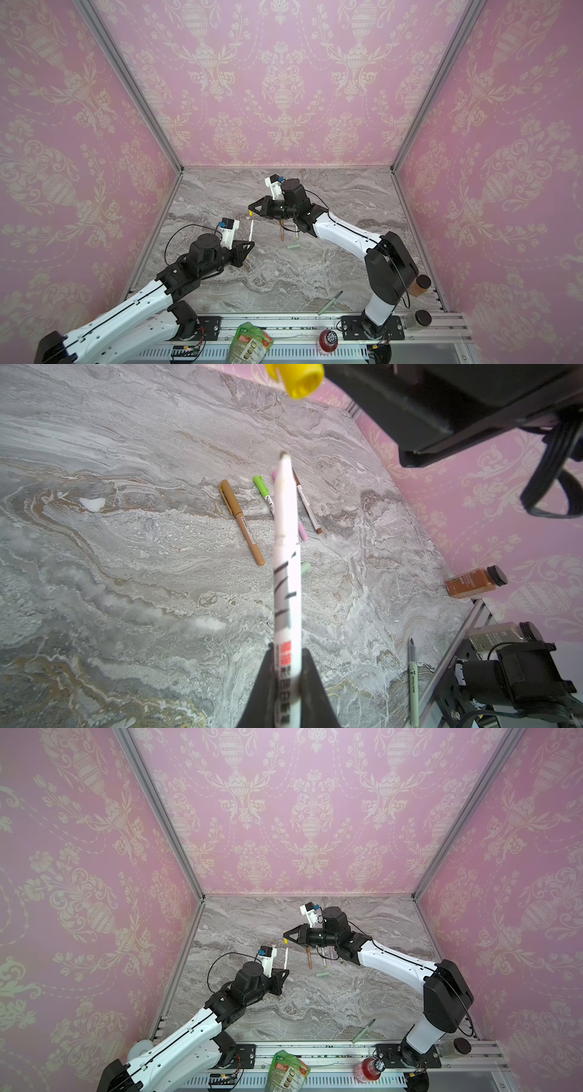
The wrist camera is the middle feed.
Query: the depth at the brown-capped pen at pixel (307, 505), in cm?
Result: about 39.0 cm
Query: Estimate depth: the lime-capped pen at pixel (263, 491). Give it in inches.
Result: about 13.7 in
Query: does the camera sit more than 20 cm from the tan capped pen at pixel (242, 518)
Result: yes
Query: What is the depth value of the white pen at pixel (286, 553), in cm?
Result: about 7.4 cm
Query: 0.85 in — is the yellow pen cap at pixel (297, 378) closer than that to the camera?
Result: no
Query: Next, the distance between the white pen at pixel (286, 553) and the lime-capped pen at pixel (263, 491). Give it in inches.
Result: about 11.5 in
